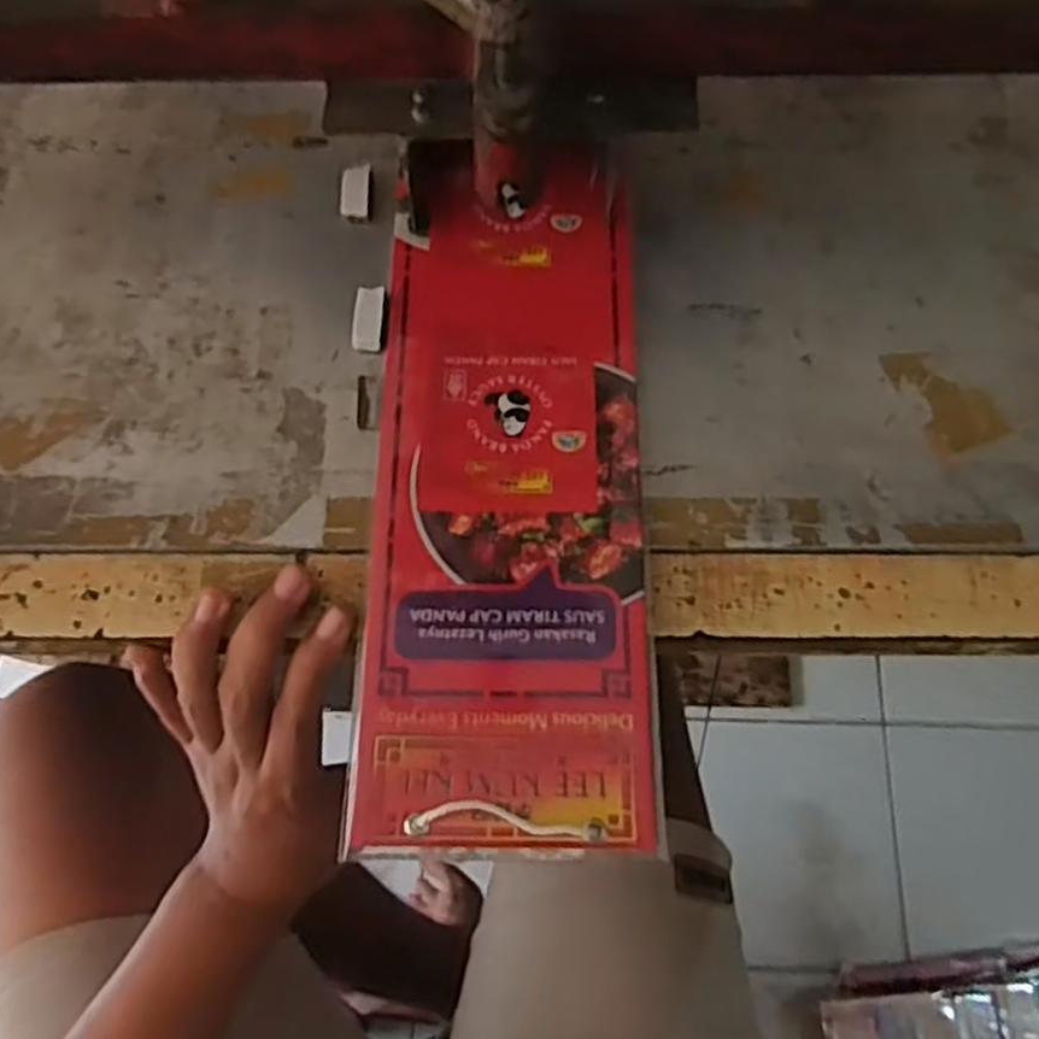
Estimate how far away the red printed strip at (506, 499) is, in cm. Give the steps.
Edge pixels: (470, 145), (465, 853)
True span: about 28.3 cm
Span in pixels = sqrt((470 - 465)^2 + (853 - 145)^2) = 708 px
Focal length: about 910 px
Depth = focal length * true span / span in pixels = 910 * 28.3 / 708 = 36.4 cm
